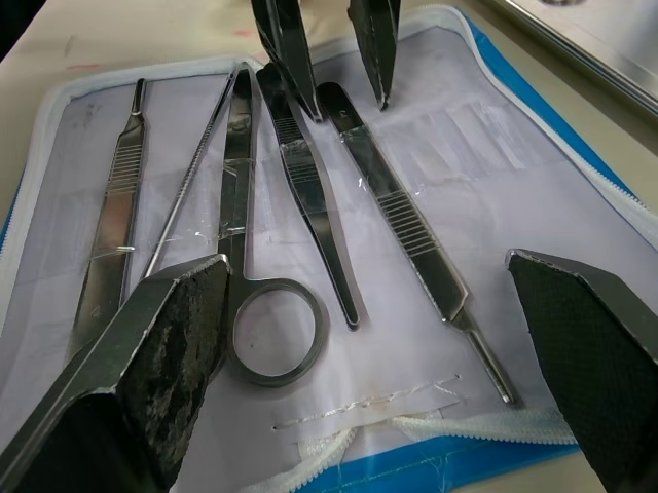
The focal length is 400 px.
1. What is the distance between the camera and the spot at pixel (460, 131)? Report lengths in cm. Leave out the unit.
13.3
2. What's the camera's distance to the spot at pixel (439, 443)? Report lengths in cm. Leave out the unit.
8.1
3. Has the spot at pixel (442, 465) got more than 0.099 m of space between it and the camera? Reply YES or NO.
NO
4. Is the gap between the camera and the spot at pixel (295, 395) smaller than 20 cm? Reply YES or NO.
YES
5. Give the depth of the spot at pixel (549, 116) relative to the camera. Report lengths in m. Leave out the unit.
0.132
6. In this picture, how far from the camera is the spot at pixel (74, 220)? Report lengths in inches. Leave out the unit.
4.8
